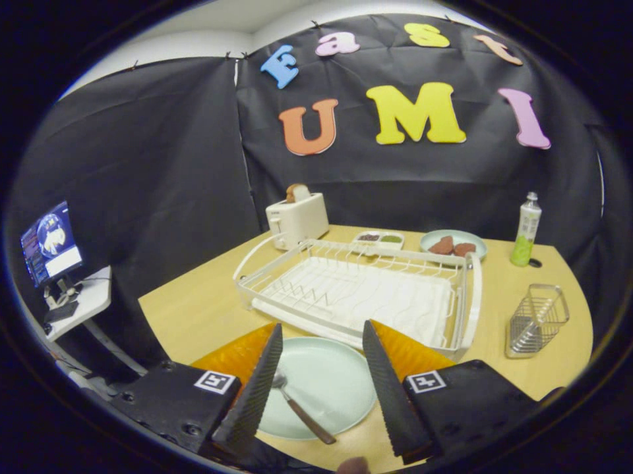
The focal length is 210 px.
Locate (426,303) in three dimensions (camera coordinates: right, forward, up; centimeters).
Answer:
(20.1, 33.3, -13.8)

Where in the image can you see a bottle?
[526,230]

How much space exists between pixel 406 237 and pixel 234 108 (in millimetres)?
1115

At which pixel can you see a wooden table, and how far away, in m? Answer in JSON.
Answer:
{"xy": [193, 309], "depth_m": 0.390}

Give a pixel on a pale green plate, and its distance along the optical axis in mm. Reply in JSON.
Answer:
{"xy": [328, 378], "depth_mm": 213}

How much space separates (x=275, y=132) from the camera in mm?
947

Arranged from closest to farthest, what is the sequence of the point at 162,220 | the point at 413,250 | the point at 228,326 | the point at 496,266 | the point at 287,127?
the point at 228,326 → the point at 496,266 → the point at 413,250 → the point at 162,220 → the point at 287,127

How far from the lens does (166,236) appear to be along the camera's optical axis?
0.723 meters

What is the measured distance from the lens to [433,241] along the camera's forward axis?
0.601m

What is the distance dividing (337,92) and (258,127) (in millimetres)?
447

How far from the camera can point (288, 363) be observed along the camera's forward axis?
0.246 metres

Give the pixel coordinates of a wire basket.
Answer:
[536,319]

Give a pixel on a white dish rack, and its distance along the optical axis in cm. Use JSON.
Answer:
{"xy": [358, 293], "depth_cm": 40.2}

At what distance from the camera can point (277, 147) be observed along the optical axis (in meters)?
0.979

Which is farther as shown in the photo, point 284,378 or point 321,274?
point 321,274

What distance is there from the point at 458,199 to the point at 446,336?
62.5 cm

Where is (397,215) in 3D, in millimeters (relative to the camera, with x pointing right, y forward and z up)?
(330, 826, 102)

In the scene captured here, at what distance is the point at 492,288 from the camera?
1.102ft

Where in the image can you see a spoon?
(300, 407)

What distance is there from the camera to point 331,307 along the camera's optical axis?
0.373m

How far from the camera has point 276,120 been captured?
0.917 metres

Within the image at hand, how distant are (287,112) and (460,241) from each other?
98.4cm

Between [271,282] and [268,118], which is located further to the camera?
[268,118]
